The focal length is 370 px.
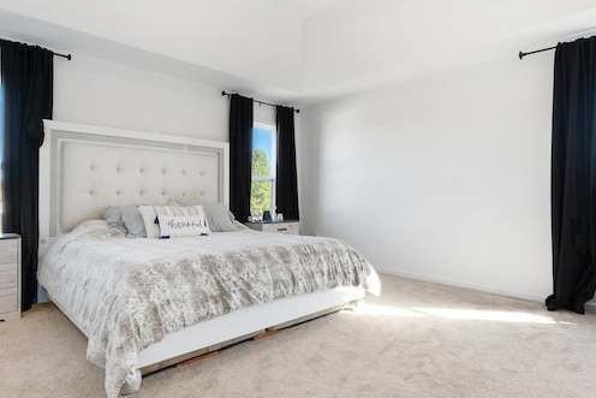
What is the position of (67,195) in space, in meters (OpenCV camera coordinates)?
(-2.14, -0.03, 3.37)

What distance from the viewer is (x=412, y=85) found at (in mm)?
4482

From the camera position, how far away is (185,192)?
4.21 meters

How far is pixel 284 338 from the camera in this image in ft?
8.49

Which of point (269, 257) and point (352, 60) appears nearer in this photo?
point (269, 257)

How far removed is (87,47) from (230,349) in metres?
2.95

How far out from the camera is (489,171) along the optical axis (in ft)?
12.8

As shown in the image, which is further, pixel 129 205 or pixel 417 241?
pixel 417 241

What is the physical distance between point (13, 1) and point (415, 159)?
160 inches

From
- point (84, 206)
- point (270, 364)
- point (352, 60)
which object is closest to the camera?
point (270, 364)

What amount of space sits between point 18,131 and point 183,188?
162 centimetres

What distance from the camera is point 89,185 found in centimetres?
350

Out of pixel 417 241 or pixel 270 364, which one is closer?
pixel 270 364

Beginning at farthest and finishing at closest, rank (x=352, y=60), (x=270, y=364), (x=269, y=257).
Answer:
(x=352, y=60) → (x=269, y=257) → (x=270, y=364)

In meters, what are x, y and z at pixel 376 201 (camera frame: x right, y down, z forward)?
(1.01, 0.03, 4.88)

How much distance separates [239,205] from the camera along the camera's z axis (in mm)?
4734

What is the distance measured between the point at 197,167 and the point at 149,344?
273 centimetres

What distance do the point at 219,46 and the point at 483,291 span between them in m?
3.74

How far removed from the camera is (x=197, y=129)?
175 inches

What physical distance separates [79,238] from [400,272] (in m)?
3.51

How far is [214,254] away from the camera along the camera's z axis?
7.74 feet

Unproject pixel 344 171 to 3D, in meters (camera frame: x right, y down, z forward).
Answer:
(0.63, -0.39, 5.23)

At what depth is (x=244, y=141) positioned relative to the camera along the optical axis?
4.80m
